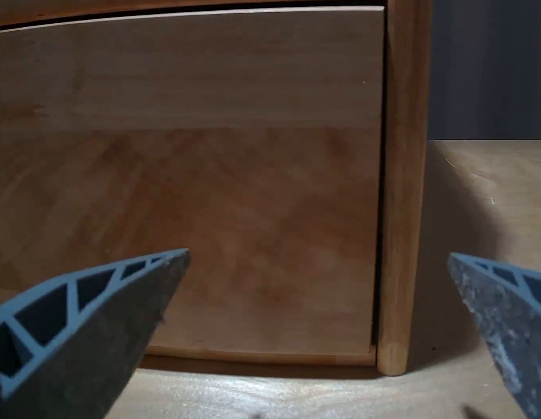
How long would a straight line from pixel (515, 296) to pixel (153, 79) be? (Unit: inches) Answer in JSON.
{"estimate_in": 4.7}

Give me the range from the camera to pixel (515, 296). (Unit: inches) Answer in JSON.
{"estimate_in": 3.0}

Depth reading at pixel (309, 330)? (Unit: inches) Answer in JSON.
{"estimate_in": 6.6}

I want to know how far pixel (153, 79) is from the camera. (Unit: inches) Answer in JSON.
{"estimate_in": 4.9}

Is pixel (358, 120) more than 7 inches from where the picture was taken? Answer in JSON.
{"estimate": false}

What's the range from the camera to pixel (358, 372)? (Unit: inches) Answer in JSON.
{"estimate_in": 6.9}

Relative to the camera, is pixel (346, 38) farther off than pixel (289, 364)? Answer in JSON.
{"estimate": false}

